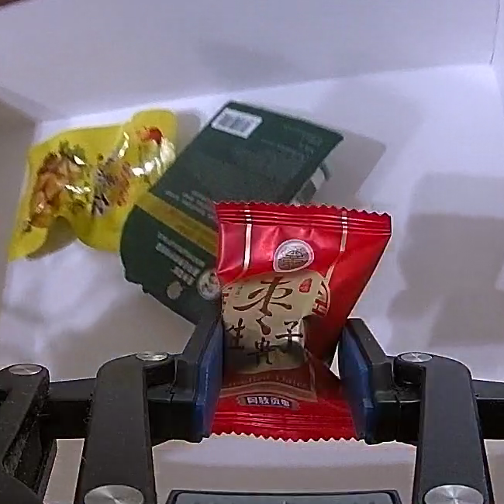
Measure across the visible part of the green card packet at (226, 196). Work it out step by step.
True size ≈ 10.8 cm
Edge pixels: (146, 292), (293, 117)
Size in the image = √((293 - 146)² + (292 - 117)²) = 229 px
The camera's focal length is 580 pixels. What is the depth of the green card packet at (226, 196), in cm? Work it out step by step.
Depth = focal length · true size / size in the image = 580 · 10.8 / 229 = 27.4 cm
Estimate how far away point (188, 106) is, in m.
0.32
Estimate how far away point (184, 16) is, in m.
0.27
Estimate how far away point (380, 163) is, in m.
0.28
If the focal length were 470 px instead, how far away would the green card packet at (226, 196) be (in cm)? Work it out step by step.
Depth = focal length · true size / size in the image = 470 · 10.8 / 229 = 22.2 cm
